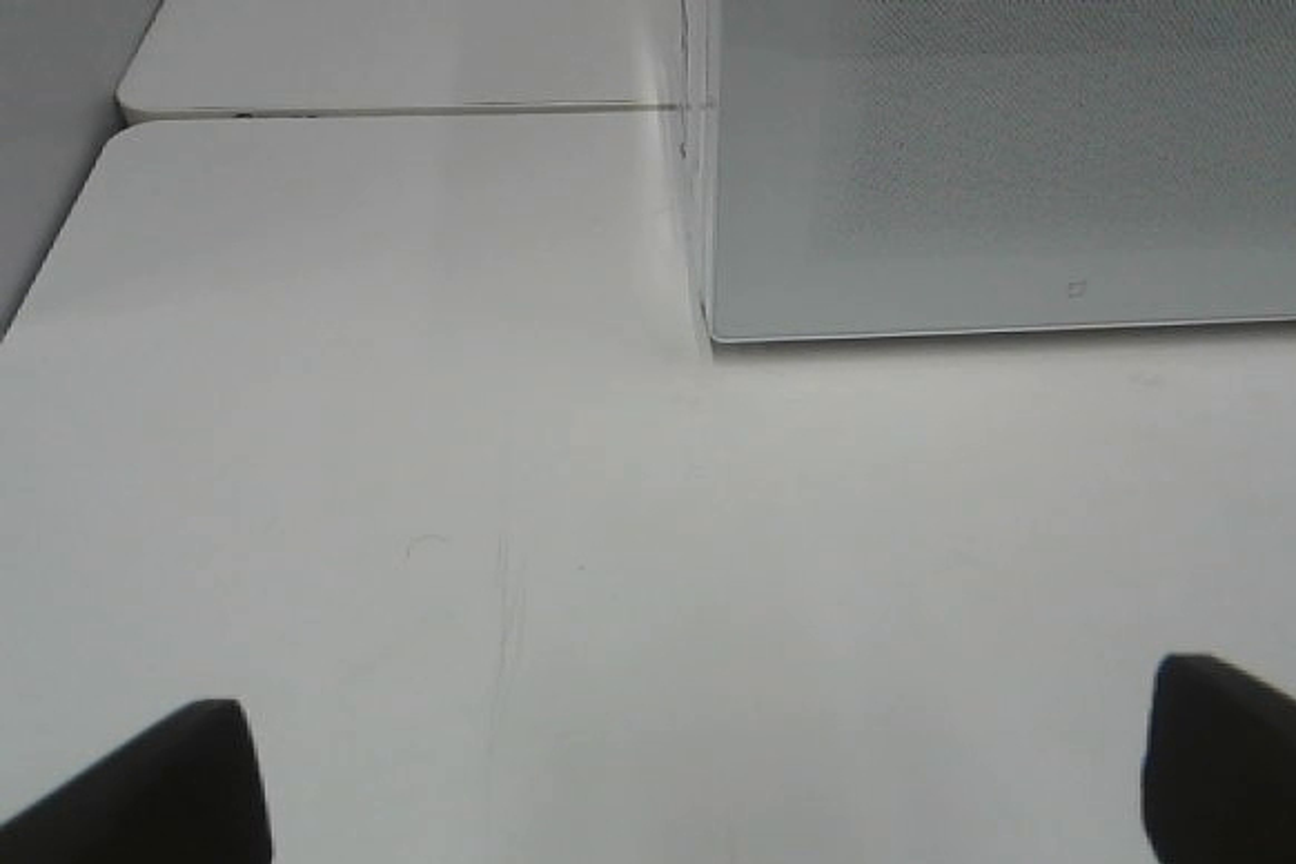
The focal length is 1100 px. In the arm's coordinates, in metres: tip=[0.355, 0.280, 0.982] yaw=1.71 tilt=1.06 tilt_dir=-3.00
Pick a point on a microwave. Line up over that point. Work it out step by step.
Microwave: pixel (907, 165)
Where the gripper would land: below the image
Offset right in the image: about 0.091 m
Offset up in the image: about 0.354 m
Image right, in the arm's axes = (cos(yaw), sin(yaw)) = (cos(1.71), sin(1.71)) = (-0.139, 0.990)
Image up, in the arm's axes = (-sin(yaw), cos(yaw)) = (-0.990, -0.139)
Move = offset right * image right + offset up * image up = 0.091 * (-0.139, 0.990) + 0.354 * (-0.990, -0.139) = (-0.363, 0.041) m
Goal = tip + move = (0.355, 0.280) + (-0.363, 0.041) = (-0.008, 0.321) m
Distance to move = sqrt((-0.363)^2 + 0.041^2) = 0.365 m
Lined up before moving (within 0.02 m)? 0.365 >= 0.02, so no
